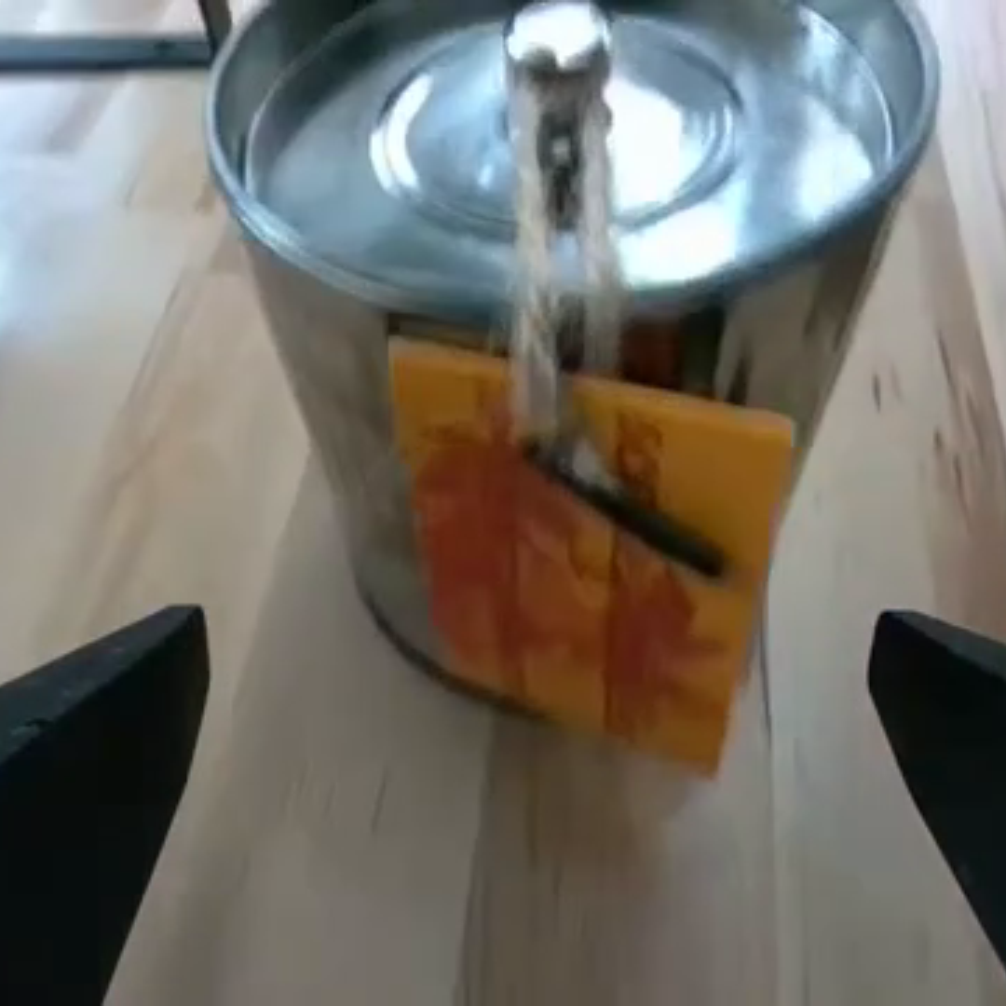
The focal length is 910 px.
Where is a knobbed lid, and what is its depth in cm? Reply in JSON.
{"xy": [764, 135], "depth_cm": 8.7}
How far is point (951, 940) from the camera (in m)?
0.125
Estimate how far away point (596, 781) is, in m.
0.141
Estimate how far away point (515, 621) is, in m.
0.102
